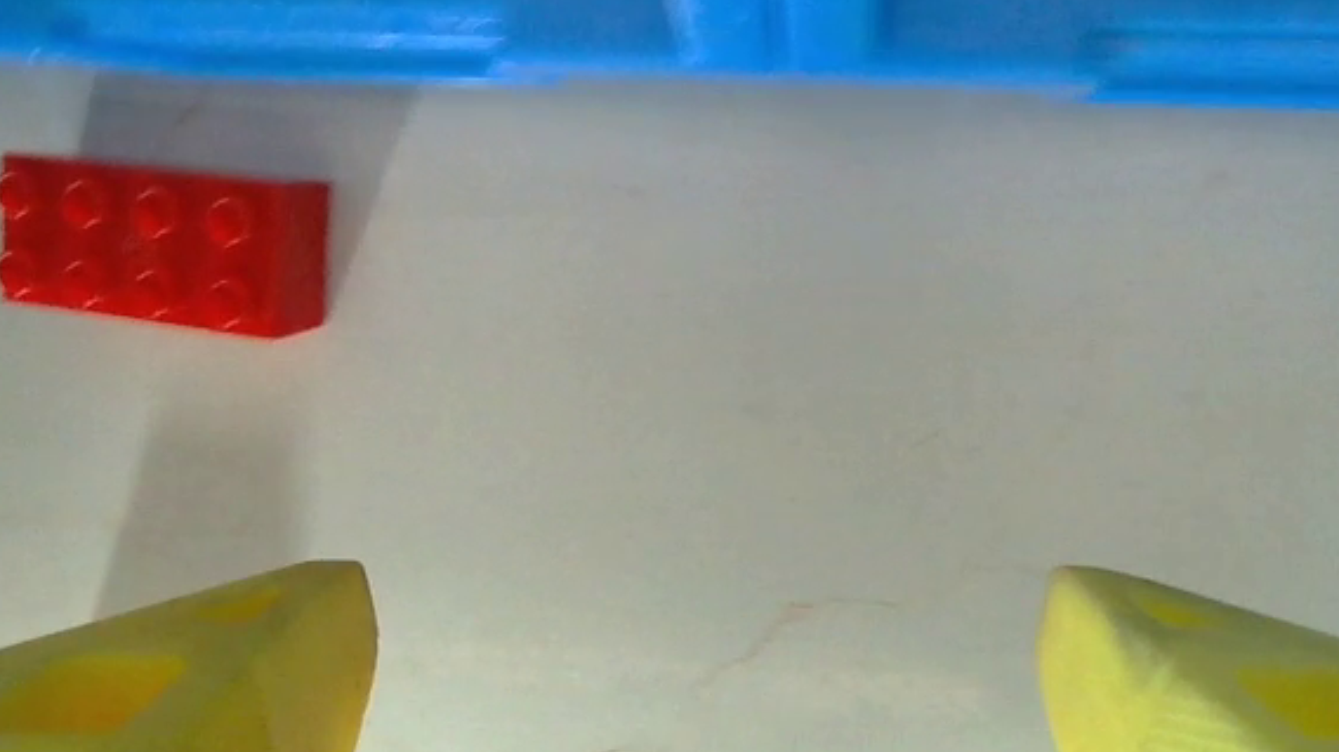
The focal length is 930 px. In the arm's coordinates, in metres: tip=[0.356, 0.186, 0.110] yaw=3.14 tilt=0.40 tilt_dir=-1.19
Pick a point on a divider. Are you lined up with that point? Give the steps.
Divider: pixel (724, 22)
Spot straight below the gripper: (778, 401)
Offset right in the picture ≈ -0.002 m
Offset up in the picture ≈ 0.064 m
Picture right, in the arm's axes = (cos(yaw), sin(yaw)) = (cos(3.14), sin(3.14)) = (-1.000, 0.002)
Picture up, in the arm's axes = (-sin(yaw), cos(yaw)) = (-0.002, -1.000)
Move = offset right × picture right + offset up × picture up = -0.002 × (-1.000, 0.002) + 0.064 × (-0.002, -1.000) = (0.002, -0.064) m
New position = tip + move = (0.356, 0.186) + (0.002, -0.064) = (0.358, 0.122) m
Distance to move = √(0.002² + (-0.064)²) = 0.064 m
Lined up (within 0.02 m)? 0.064 ≥ 0.02, so no
